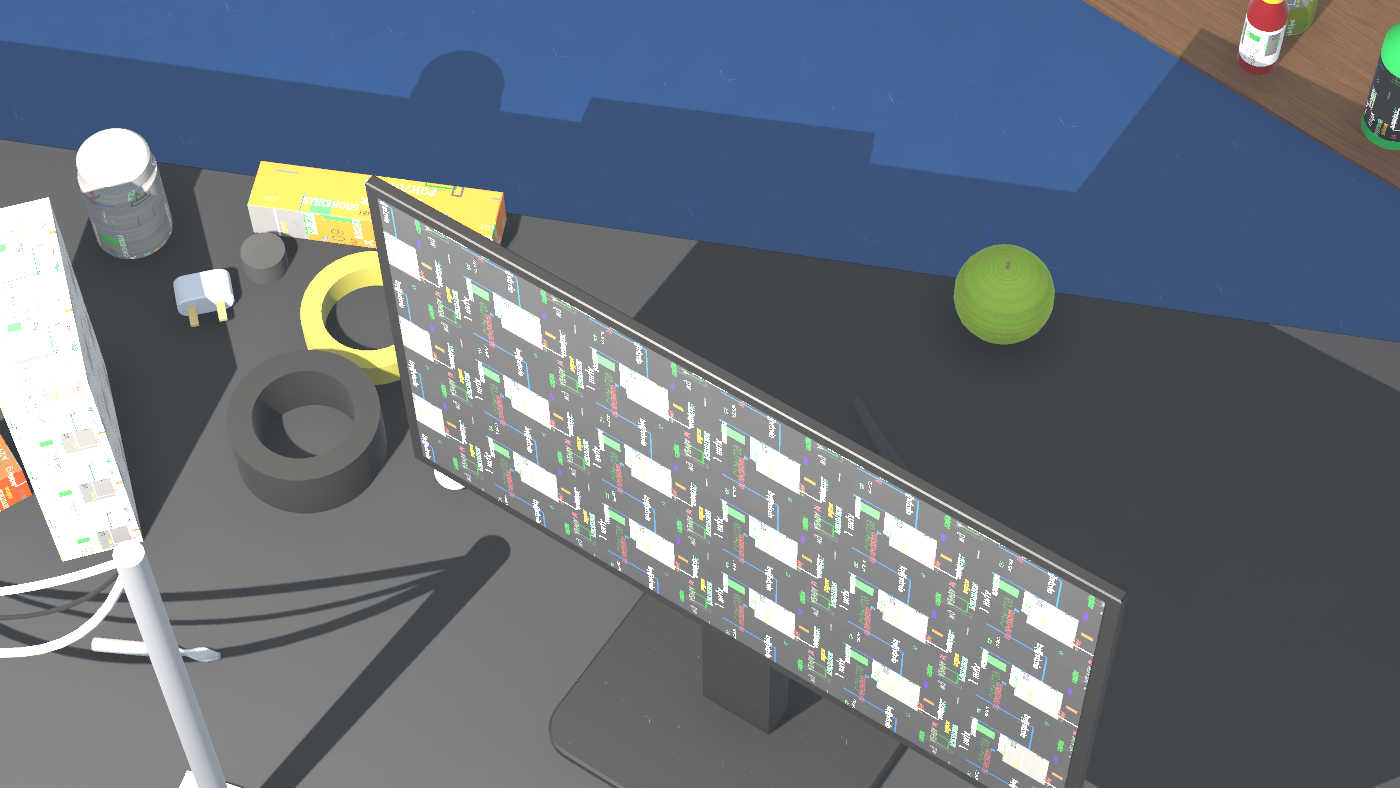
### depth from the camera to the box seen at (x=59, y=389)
1.98 m

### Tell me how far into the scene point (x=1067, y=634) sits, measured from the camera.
1.67 m

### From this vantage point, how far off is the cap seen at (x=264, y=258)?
2.27 m

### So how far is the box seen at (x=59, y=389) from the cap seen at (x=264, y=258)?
0.33 m

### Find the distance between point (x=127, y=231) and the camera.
2.26 m

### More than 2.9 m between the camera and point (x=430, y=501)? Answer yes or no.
no

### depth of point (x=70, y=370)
1.99 m

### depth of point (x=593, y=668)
2.10 m

